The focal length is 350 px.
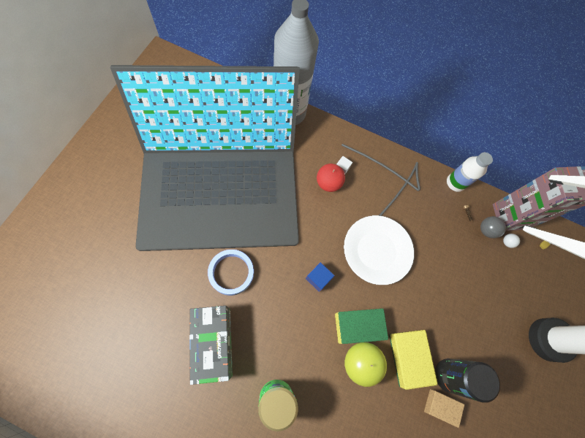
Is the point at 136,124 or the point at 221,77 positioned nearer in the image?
the point at 221,77

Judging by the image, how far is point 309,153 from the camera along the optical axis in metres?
0.88

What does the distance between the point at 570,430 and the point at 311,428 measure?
53.1 centimetres

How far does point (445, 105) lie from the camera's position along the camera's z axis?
6.942 feet

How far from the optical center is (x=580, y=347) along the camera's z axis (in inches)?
26.22

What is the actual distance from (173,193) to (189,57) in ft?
1.32

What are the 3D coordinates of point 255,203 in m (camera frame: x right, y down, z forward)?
(-0.085, -0.036, 0.813)

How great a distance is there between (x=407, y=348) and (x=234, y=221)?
1.489 feet

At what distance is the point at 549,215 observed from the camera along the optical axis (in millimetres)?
750

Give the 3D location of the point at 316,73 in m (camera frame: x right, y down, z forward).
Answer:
(0.148, -0.880, 2.124)

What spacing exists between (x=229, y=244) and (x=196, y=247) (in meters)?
0.07

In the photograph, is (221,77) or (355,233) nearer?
(221,77)

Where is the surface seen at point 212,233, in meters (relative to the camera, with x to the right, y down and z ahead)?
(-0.178, 0.033, 0.783)

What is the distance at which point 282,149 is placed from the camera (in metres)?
0.86

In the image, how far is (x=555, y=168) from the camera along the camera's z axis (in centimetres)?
68.1

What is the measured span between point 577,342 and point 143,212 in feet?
3.01

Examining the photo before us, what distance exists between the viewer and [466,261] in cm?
81.8

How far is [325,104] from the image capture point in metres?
2.06

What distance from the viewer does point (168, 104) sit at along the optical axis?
2.397 feet

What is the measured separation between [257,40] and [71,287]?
191.6cm
